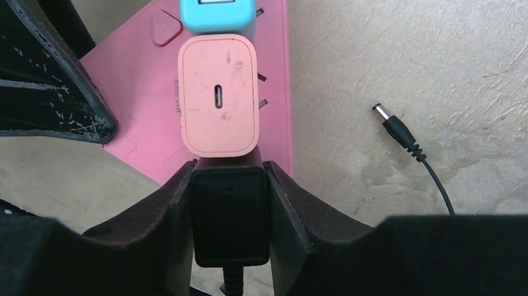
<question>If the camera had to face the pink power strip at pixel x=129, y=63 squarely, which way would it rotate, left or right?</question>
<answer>Left.</answer>
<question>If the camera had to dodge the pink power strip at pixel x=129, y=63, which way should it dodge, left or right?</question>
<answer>Right.</answer>
